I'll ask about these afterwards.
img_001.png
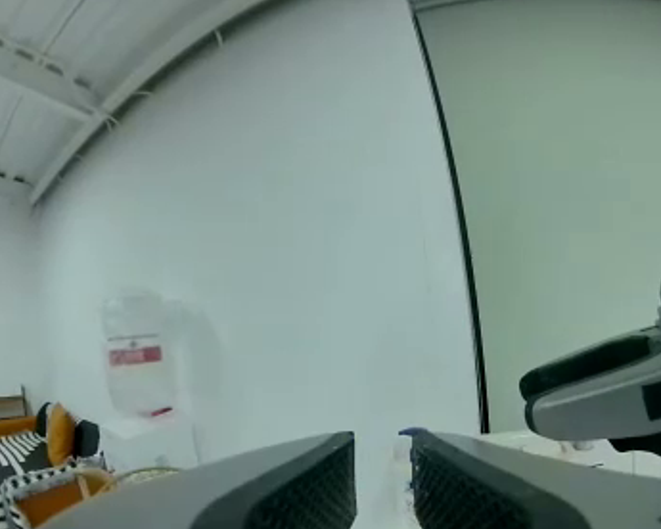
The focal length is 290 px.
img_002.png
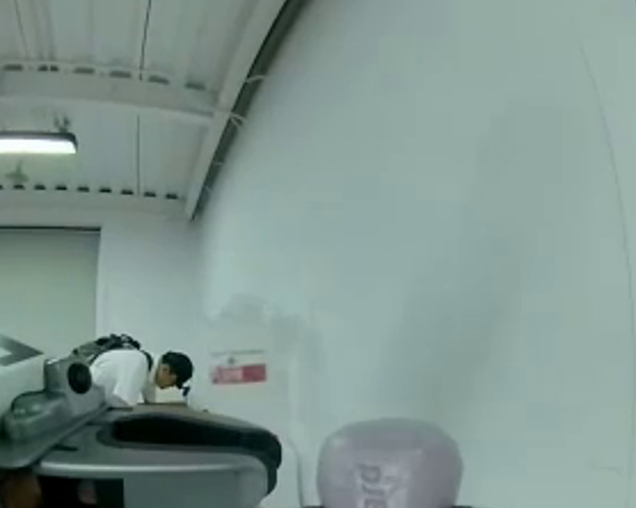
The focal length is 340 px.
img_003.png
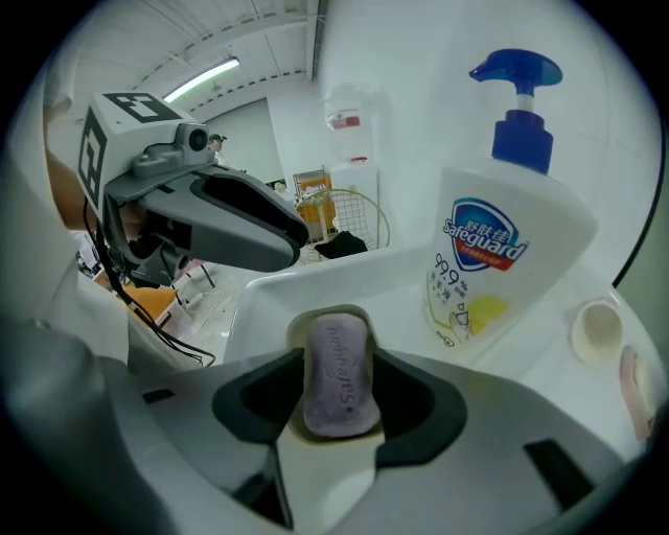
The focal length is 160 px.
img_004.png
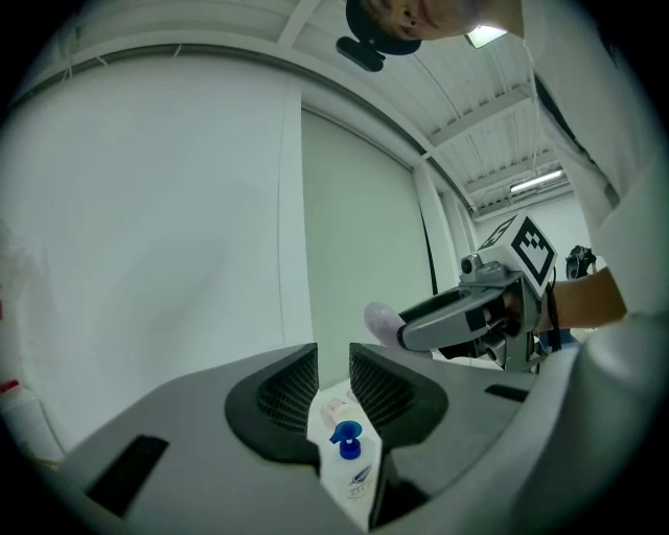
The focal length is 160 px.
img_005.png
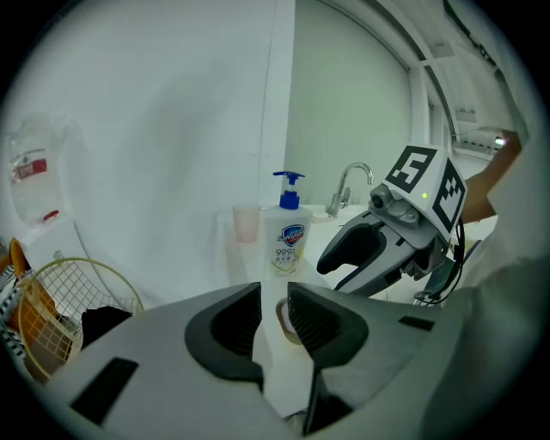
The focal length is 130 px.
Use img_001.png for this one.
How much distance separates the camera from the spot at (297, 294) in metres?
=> 0.928
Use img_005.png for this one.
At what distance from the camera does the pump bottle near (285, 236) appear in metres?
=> 0.196
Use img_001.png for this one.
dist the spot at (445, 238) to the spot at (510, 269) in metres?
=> 0.263
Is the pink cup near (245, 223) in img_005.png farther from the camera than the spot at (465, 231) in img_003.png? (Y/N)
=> Y.
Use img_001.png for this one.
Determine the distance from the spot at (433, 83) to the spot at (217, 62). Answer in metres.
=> 1.185
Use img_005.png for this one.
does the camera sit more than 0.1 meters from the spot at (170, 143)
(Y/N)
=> Y.
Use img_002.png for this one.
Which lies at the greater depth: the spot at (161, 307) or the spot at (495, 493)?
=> spot at (161, 307)
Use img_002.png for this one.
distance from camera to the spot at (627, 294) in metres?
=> 0.295
